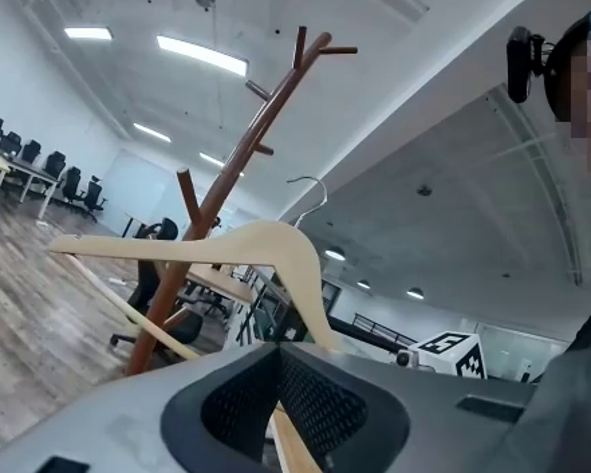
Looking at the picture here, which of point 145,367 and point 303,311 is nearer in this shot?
point 303,311

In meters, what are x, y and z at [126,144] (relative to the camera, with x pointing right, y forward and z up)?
(-5.331, 4.905, 3.079)

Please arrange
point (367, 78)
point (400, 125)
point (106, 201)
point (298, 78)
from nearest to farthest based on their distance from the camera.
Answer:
point (298, 78) → point (400, 125) → point (367, 78) → point (106, 201)

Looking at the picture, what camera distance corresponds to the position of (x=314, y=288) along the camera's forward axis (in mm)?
181

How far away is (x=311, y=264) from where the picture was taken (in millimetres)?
186

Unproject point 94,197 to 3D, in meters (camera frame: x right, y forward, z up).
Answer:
(-5.763, 4.184, 1.210)

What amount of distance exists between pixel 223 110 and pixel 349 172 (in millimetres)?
3287

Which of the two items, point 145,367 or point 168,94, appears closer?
point 145,367

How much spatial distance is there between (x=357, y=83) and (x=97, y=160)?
668.1 cm

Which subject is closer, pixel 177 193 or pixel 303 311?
pixel 303 311

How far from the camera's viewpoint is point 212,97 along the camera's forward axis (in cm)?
322.2

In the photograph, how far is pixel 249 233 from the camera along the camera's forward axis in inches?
7.04

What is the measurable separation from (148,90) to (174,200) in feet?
9.48

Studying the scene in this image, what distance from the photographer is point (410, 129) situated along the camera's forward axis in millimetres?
1014

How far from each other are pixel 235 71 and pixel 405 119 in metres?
1.82

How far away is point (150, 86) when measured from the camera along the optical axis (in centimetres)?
324.8

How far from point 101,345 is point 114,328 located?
0.30m

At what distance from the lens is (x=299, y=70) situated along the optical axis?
0.36 meters

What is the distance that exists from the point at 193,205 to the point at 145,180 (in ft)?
21.06

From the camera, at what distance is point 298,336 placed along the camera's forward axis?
1246 millimetres

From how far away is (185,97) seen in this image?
3.42 metres

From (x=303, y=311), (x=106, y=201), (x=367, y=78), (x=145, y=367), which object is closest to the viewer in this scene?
(x=303, y=311)

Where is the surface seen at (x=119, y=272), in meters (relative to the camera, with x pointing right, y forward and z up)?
(-2.689, 2.417, -0.547)
